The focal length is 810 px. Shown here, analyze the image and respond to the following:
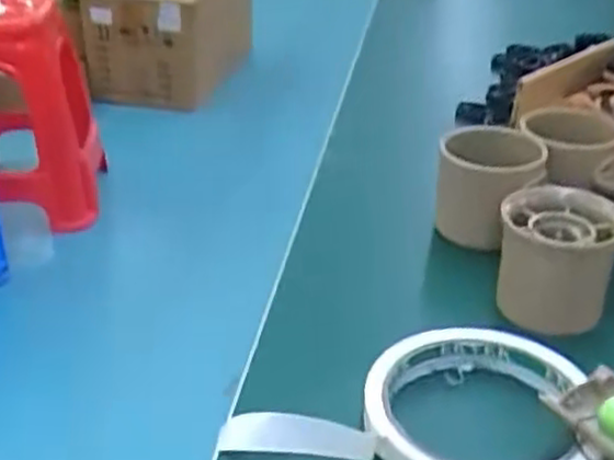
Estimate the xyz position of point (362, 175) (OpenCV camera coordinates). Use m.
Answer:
(0.106, -0.104, 1.552)

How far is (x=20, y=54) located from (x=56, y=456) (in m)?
0.850

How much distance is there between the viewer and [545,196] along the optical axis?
40.1 centimetres

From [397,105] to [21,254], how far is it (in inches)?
32.56

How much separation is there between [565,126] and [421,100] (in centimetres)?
90.8

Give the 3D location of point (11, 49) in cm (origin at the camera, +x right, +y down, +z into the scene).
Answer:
(-51.3, -31.3, 139.0)

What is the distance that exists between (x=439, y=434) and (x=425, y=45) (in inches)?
36.95

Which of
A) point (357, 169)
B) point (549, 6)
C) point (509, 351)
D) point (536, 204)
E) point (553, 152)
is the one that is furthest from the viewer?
point (357, 169)

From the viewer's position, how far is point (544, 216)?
40.1 cm

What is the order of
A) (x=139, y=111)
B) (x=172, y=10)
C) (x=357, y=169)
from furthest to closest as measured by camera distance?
1. (x=139, y=111)
2. (x=172, y=10)
3. (x=357, y=169)

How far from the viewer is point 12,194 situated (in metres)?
1.584

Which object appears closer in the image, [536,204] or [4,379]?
[536,204]

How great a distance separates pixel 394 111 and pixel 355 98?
8.5cm

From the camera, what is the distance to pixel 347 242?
169.8 centimetres

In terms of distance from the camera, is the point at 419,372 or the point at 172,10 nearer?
the point at 419,372

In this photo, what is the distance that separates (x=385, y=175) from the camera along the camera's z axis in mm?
1535

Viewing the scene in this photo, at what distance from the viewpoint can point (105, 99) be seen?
211.3 centimetres

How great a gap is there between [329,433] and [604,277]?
0.505 ft

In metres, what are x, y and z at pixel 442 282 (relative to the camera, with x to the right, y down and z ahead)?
(0.077, 0.030, 0.463)

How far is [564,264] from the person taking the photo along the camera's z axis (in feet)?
1.244

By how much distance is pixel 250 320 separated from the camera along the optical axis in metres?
2.046

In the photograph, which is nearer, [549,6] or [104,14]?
[549,6]

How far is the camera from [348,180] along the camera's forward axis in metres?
1.518
